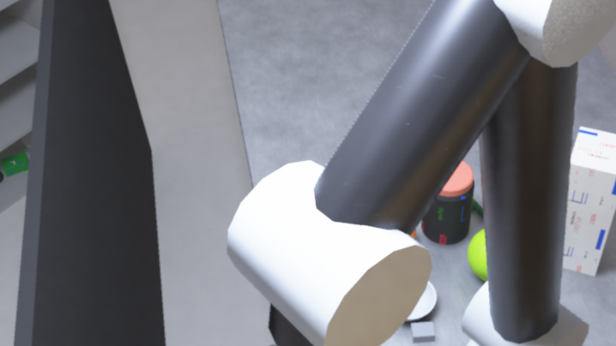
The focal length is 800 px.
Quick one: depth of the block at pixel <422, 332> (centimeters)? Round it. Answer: 109
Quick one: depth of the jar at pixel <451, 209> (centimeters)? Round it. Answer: 115
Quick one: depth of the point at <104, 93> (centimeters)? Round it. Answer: 177
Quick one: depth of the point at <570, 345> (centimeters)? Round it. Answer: 93
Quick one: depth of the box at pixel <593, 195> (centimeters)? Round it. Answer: 105
